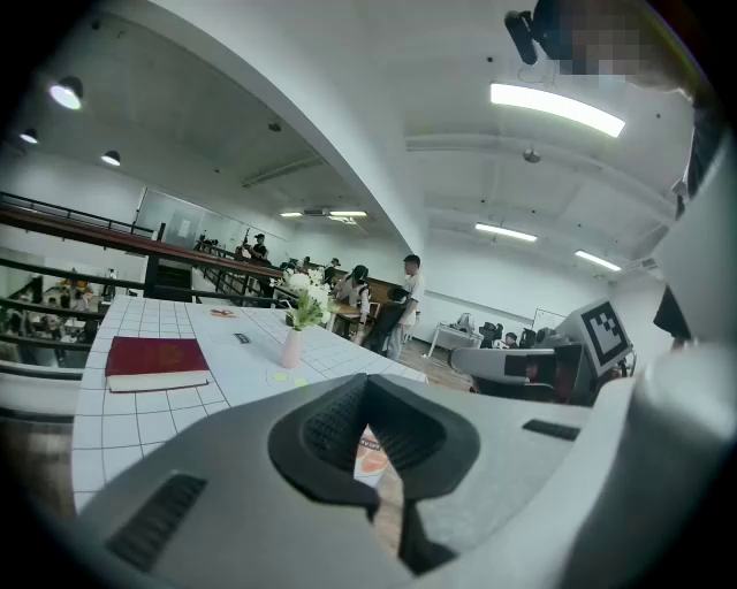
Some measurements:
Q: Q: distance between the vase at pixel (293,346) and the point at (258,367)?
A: 0.12 m
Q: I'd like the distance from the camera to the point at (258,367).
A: 0.44 m
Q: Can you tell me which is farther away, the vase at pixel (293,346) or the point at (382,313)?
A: the point at (382,313)
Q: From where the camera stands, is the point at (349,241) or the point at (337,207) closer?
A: the point at (337,207)
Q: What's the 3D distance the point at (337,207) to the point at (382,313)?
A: 4.05 m
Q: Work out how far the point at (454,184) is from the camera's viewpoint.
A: 2.88 m
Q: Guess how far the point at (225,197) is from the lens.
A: 3.72 m
